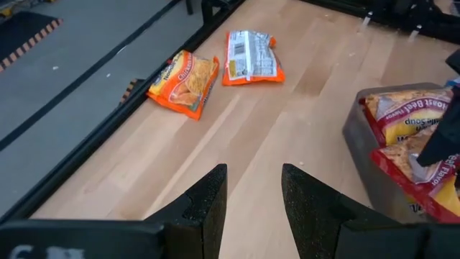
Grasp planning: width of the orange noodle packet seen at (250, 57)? 102 millimeters
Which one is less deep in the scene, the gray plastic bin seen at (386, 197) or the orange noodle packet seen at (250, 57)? the gray plastic bin
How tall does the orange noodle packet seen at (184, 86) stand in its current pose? 47 millimeters
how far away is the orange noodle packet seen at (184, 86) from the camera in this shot 428 millimeters
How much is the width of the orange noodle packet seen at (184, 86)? 95 millimeters
